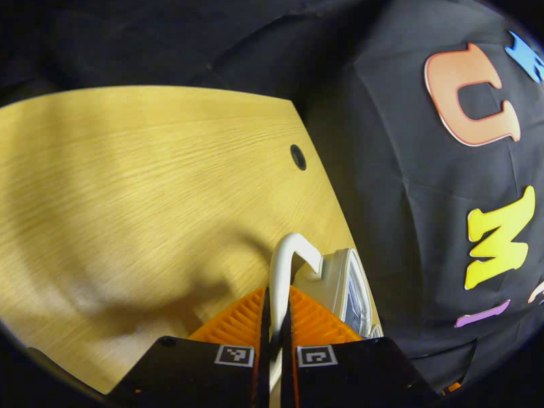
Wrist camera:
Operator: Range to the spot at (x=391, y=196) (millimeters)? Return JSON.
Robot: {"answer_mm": 427}
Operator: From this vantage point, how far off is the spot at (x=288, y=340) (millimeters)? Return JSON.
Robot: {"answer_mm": 80}
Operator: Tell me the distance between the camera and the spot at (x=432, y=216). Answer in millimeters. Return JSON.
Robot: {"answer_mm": 403}
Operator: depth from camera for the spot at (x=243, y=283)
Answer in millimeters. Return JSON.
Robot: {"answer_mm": 176}
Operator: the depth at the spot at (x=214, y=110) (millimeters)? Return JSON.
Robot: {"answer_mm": 206}
